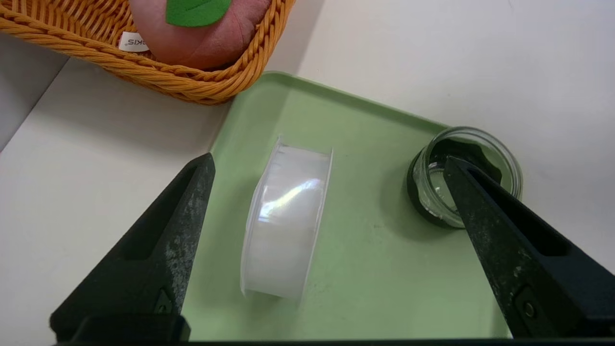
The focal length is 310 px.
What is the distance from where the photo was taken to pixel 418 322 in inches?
9.40

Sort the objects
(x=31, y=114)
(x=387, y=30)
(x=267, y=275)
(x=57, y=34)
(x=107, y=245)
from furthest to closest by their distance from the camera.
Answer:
1. (x=387, y=30)
2. (x=31, y=114)
3. (x=107, y=245)
4. (x=57, y=34)
5. (x=267, y=275)

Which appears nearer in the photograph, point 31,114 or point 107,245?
point 107,245

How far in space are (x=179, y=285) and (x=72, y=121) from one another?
0.872ft

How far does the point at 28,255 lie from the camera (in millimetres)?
237

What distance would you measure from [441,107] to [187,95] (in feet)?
0.78

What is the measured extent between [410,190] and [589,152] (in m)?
0.20

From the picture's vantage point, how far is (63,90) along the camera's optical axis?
28.0 cm

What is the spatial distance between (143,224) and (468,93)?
32.5cm

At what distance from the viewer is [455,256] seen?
0.26 meters

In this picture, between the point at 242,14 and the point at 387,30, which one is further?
the point at 387,30

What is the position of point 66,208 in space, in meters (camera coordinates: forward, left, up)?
(0.250, 0.196, -0.028)

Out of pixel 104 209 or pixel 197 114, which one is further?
pixel 197 114

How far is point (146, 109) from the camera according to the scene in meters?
0.28

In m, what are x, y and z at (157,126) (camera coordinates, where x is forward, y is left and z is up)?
(0.277, 0.134, 0.043)

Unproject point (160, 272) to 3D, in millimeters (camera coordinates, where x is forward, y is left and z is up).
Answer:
(74, 35, -23)

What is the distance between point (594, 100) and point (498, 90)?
0.340 feet

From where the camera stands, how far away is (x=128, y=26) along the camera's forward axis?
0.29 metres

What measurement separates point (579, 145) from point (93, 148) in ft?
1.50

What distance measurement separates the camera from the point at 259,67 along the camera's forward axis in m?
0.20

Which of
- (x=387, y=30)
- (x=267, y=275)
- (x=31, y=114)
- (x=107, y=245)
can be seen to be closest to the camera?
(x=267, y=275)

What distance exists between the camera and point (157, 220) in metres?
0.09

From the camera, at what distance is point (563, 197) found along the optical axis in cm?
28.4
